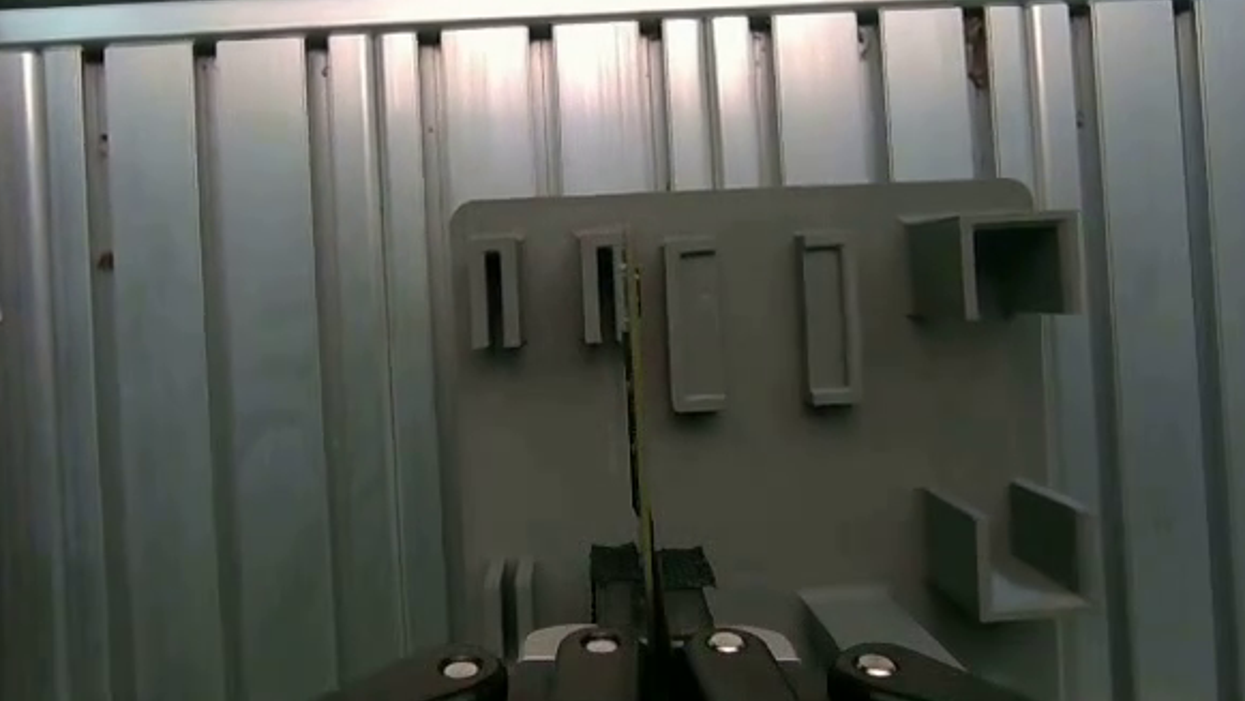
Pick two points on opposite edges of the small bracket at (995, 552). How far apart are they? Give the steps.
Real size ≈ 5.0 cm
Edges: (927, 557), (1089, 546)
Size in the image = √((1089 - 927)² + (557 - 546)²) = 162 px
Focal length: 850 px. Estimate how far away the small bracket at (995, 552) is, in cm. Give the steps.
Depth = focal length × real size / size in the image = 850 × 5.0 / 162 = 26.2 cm
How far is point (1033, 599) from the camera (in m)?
0.263
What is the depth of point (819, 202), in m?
0.299
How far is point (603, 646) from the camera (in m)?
0.113
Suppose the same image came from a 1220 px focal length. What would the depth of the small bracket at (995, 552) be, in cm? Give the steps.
Depth = focal length × real size / size in the image = 1220 × 5.0 / 162 = 37.7 cm
